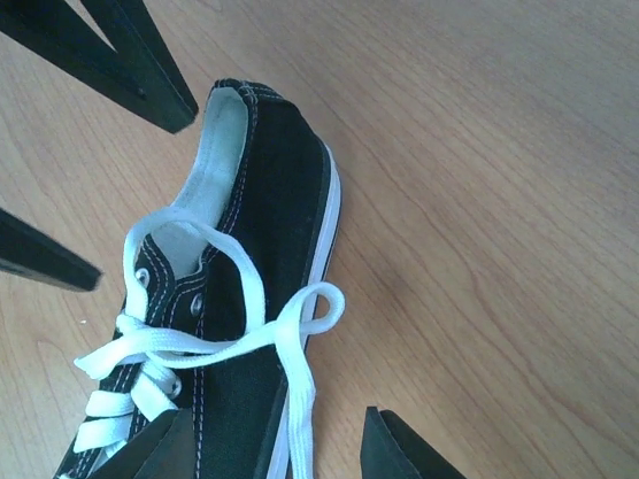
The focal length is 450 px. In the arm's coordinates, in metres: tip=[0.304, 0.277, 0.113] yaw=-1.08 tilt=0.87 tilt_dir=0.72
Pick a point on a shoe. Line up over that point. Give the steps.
Shoe: at (226, 264)
Spot straight below the gripper: (341, 448)
Offset right in the picture: about -0.038 m
Offset up in the picture: about 0.069 m
Picture right, in the arm's axes = (cos(yaw), sin(yaw)) = (cos(-1.08), sin(-1.08)) = (0.471, -0.882)
Picture up, in the arm's axes = (-sin(yaw), cos(yaw)) = (0.882, 0.471)
Move = offset right * picture right + offset up * picture up = -0.038 * (0.471, -0.882) + 0.069 * (0.882, 0.471) = (0.043, 0.066) m
Goal = tip + move = (0.304, 0.277) + (0.043, 0.066) = (0.347, 0.343) m
Distance to move = sqrt(0.043^2 + 0.066^2) = 0.079 m
Lined up before moving (within 0.02 m)? 0.079 >= 0.02, so no
